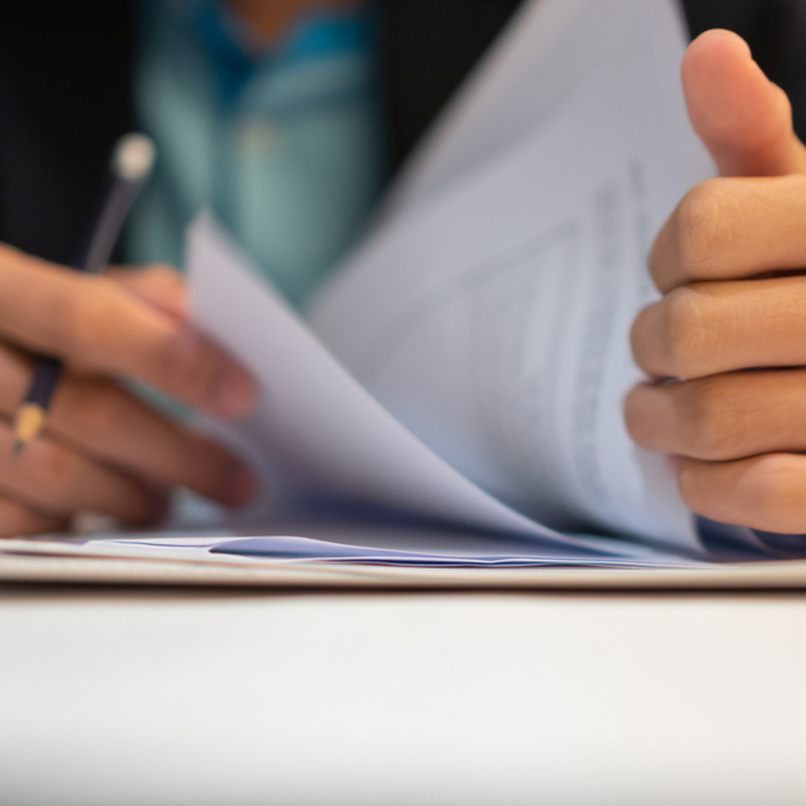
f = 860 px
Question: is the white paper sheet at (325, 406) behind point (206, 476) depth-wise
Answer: no

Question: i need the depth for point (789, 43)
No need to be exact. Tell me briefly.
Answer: I'd estimate 181 mm.

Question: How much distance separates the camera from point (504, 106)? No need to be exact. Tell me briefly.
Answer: Close to 233 mm.

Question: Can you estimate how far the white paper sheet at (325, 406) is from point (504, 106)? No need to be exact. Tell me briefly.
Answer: The distance is about 100 mm.

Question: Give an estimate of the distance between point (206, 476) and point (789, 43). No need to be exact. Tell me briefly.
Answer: About 181 mm apart.

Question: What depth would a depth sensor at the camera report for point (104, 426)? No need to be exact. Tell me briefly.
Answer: Roughly 230 mm.

